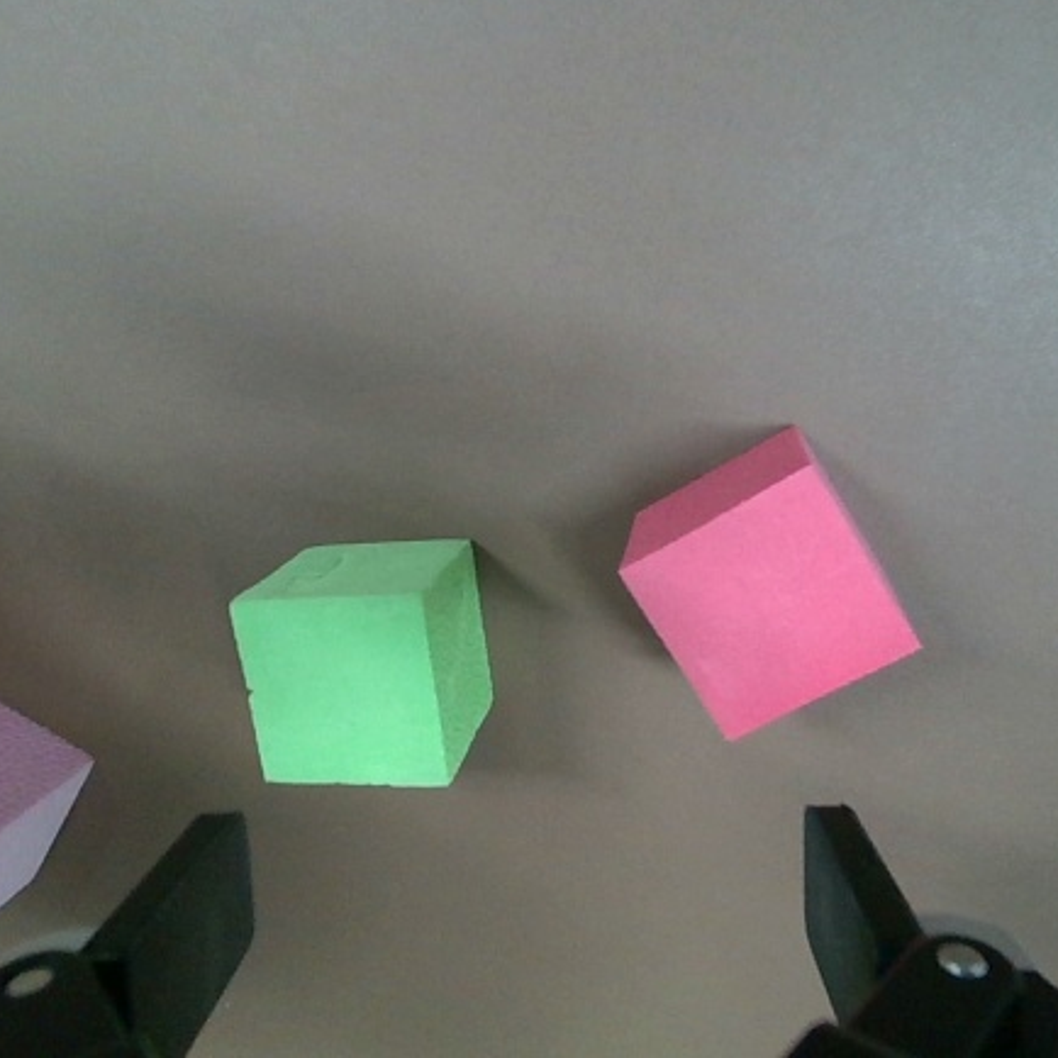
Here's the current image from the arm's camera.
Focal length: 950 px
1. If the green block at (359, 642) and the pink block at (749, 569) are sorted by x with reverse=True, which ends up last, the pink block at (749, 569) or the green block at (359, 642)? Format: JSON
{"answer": "the green block"}
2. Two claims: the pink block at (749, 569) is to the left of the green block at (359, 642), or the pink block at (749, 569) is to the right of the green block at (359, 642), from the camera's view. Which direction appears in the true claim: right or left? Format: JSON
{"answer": "right"}
